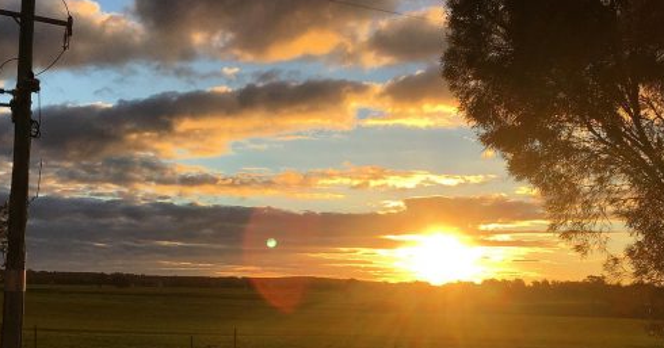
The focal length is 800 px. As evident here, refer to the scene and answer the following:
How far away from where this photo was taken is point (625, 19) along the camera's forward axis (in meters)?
16.9

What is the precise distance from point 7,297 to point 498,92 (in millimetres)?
12388

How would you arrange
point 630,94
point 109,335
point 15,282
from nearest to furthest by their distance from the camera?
point 15,282 < point 630,94 < point 109,335

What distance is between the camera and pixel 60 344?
1793 inches

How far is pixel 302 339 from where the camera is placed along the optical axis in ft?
186

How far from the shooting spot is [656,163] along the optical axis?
17613 millimetres

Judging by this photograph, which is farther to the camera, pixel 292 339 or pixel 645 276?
pixel 292 339

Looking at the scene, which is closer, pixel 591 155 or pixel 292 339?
pixel 591 155

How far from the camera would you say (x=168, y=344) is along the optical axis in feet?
161

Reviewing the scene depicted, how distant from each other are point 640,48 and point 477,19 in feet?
15.5

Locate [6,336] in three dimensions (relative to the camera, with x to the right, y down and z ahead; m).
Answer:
(-4.92, 2.45, 12.23)

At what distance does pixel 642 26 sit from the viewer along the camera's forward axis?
643 inches

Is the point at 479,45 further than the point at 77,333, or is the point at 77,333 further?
the point at 77,333

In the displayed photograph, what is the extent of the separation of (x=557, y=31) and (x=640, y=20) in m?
1.97

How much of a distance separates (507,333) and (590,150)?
59.4 m

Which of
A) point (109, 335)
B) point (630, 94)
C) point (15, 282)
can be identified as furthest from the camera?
point (109, 335)

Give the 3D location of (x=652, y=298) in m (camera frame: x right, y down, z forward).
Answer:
(7.33, 2.85, 18.26)

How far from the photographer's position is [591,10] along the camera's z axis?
1815 cm

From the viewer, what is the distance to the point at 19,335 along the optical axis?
1239cm

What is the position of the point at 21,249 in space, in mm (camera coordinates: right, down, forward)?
(-4779, 1165, 12427)

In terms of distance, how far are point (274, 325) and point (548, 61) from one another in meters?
65.4

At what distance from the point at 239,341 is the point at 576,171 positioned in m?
37.3

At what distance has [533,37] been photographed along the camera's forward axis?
1829cm
